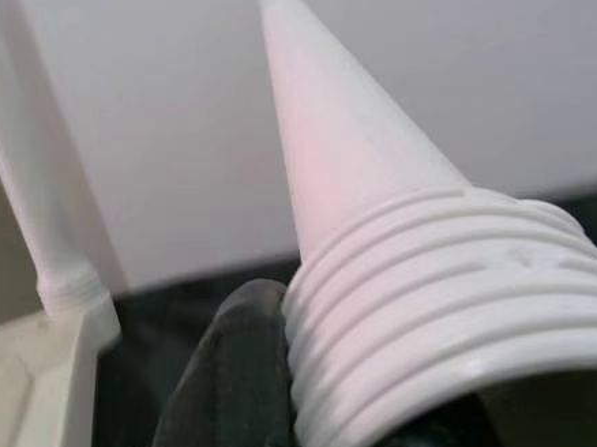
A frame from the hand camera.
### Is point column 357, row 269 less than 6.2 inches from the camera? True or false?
True.

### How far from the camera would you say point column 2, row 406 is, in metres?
0.313 metres.

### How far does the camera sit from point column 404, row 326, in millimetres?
60 millimetres.

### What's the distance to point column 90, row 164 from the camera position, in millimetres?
451 millimetres.

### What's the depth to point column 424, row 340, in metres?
0.058 metres.

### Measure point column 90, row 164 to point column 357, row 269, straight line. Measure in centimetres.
42.7 centimetres.

